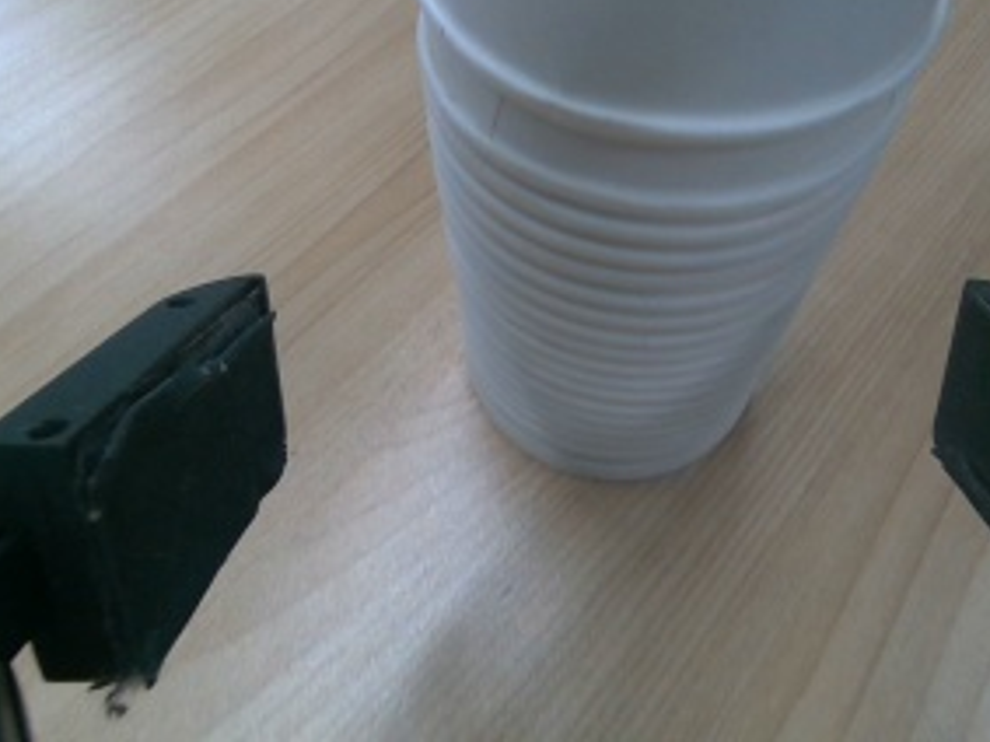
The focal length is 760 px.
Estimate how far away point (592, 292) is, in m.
0.113
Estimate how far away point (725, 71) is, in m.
0.082
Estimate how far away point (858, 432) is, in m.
0.184
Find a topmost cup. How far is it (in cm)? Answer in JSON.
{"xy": [669, 12], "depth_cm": 7.7}
